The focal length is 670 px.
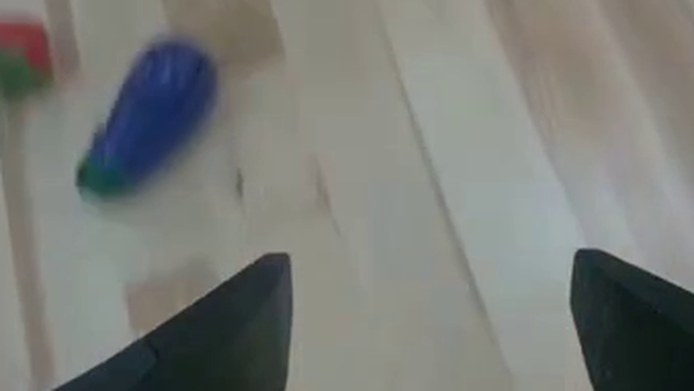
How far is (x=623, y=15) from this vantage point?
27.2cm

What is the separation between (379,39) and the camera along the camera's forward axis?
0.936ft

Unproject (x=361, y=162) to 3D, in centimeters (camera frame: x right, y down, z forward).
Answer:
(0.6, -1.4, 27.4)

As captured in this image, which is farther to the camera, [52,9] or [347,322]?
[52,9]

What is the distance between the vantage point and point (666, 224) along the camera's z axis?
0.251 meters

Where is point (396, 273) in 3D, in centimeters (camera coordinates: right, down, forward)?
(1.9, 3.0, 26.1)

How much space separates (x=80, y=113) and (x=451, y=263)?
0.174m

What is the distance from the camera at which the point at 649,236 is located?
0.251 m

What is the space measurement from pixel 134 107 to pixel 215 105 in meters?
0.038

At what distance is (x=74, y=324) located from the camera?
0.901ft

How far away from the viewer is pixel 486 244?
10.19 inches

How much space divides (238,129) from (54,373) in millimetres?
121

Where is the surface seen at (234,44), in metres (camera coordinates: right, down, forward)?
(-0.050, -0.067, 0.295)

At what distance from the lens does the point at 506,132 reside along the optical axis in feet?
0.880

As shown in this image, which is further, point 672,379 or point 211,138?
point 211,138

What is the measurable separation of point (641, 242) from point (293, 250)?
13.5cm

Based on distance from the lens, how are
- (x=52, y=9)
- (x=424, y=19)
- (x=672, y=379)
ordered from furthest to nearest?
(x=52, y=9), (x=424, y=19), (x=672, y=379)

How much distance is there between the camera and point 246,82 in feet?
0.949

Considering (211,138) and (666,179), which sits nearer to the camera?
(666,179)

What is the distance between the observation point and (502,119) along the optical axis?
0.884 feet

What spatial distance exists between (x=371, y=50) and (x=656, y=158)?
12.4 cm

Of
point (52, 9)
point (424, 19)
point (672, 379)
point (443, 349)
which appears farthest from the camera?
point (52, 9)
